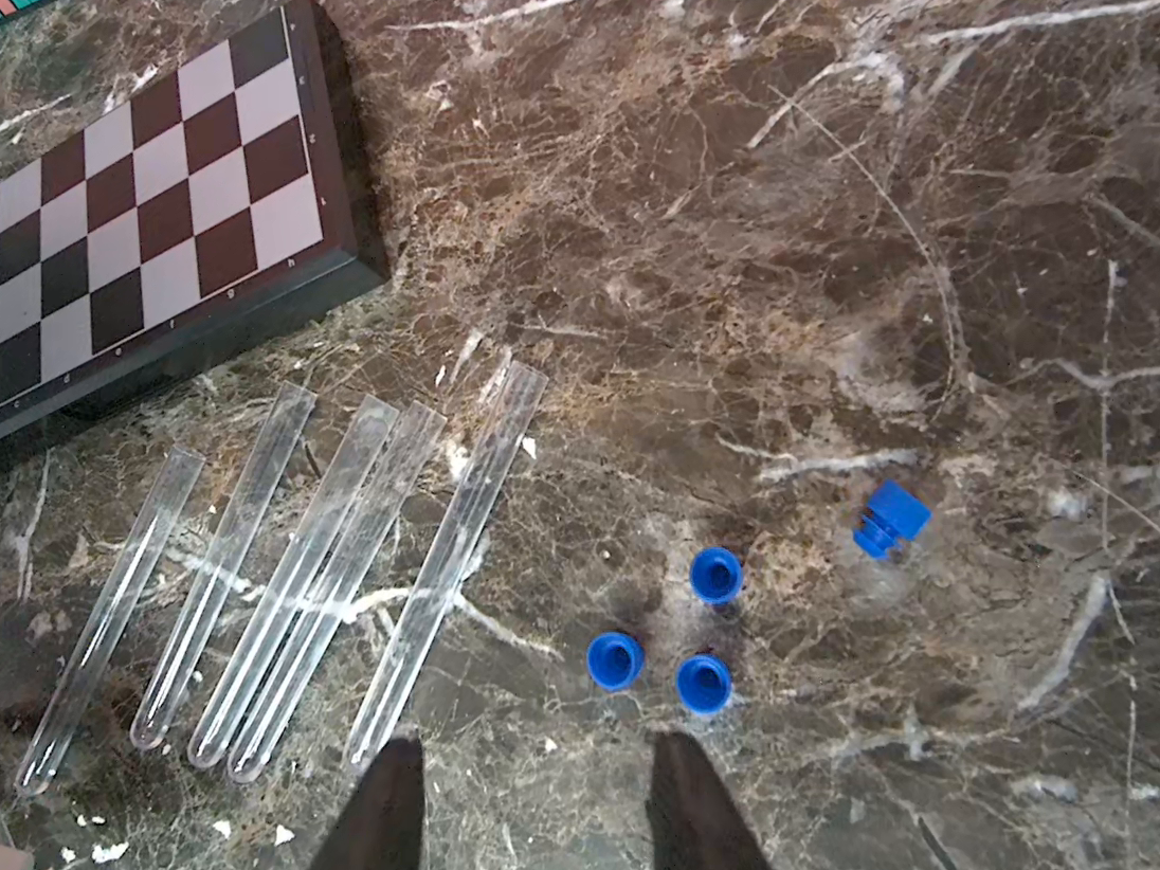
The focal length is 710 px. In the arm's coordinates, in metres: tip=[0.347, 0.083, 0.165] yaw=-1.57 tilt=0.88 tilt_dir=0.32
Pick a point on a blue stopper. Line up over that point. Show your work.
Blue stopper: pixel (616, 650)
Going straight down, the gripper lands at: (695, 703)
Error right in the picture ≈ -0.023 m
Error up in the picture ≈ 0.014 m
Picture right, in the arm's axes = (cos(yaw), sin(yaw)) = (cos(-1.57), sin(-1.57)) = (0.001, -1.000)
Picture up, in the arm's axes = (-sin(yaw), cos(yaw)) = (1.000, 0.001)
Move = error right * picture right + error up * picture up = -0.023 * (0.001, -1.000) + 0.014 * (1.000, 0.001) = (0.014, 0.023) m
New position = tip + move = (0.347, 0.083) + (0.014, 0.023) = (0.361, 0.106) m
Distance to move = sqrt(0.014^2 + 0.023^2) = 0.027 m
Lined up before moving (within 0.02 m)? 0.027 >= 0.02, so no
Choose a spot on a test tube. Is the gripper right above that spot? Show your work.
Test tube: pixel (171, 487)
Going straight down, the gripper lands at: (695, 703)
Error right in the picture ≈ -0.233 m
Error up in the picture ≈ 0.078 m
Picture right, in the arm's axes = (cos(yaw), sin(yaw)) = (cos(-1.57), sin(-1.57)) = (0.001, -1.000)
Picture up, in the arm's axes = (-sin(yaw), cos(yaw)) = (1.000, 0.001)
Move = error right * picture right + error up * picture up = -0.233 * (0.001, -1.000) + 0.078 * (1.000, 0.001) = (0.078, 0.233) m
New position = tip + move = (0.347, 0.083) + (0.078, 0.233) = (0.425, 0.316) m
Distance to move = sqrt(0.078^2 + 0.233^2) = 0.246 m
Lined up (within 0.02 m)? 0.246 >= 0.02, so no
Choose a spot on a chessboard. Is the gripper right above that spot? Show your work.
Chessboard: pixel (179, 235)
Going straight down, the gripper lands at: (695, 703)
Error right in the picture ≈ -0.218 m
Error up in the picture ≈ 0.181 m
Picture right, in the arm's axes = (cos(yaw), sin(yaw)) = (cos(-1.57), sin(-1.57)) = (0.001, -1.000)
Picture up, in the arm's axes = (-sin(yaw), cos(yaw)) = (1.000, 0.001)
Move = error right * picture right + error up * picture up = -0.218 * (0.001, -1.000) + 0.181 * (1.000, 0.001) = (0.181, 0.218) m
New position = tip + move = (0.347, 0.083) + (0.181, 0.218) = (0.528, 0.301) m
Distance to move = sqrt(0.181^2 + 0.218^2) = 0.283 m
Lined up (within 0.02 m)? 0.283 >= 0.02, so no
